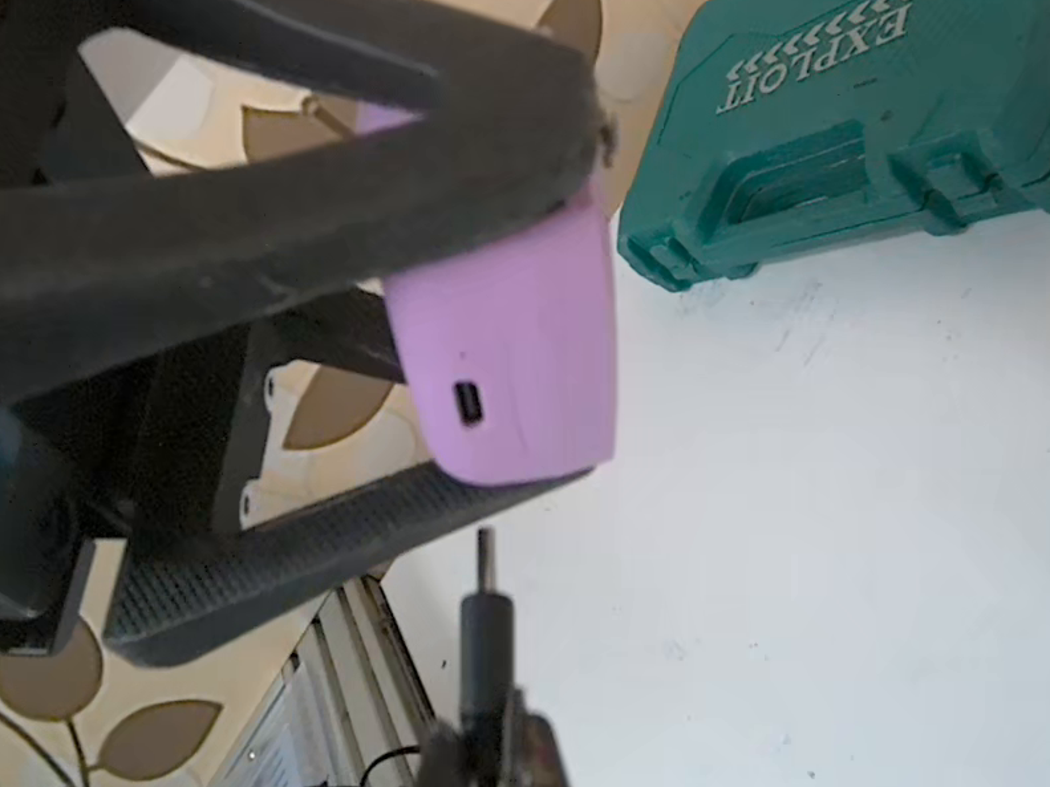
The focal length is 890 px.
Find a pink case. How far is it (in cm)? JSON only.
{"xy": [552, 396], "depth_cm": 11.1}
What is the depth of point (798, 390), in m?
0.419
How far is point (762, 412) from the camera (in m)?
0.429
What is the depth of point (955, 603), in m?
0.310
